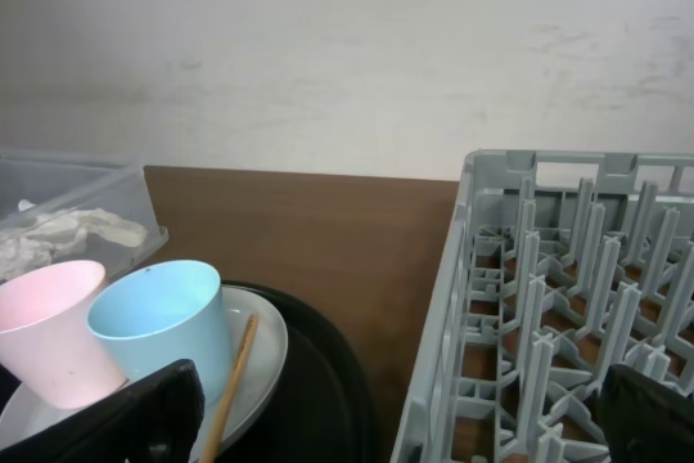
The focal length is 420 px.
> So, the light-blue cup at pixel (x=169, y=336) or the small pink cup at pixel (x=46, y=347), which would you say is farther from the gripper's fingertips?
the small pink cup
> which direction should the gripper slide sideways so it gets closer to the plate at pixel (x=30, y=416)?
left
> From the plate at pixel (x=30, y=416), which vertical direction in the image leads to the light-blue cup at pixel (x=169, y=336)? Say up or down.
up
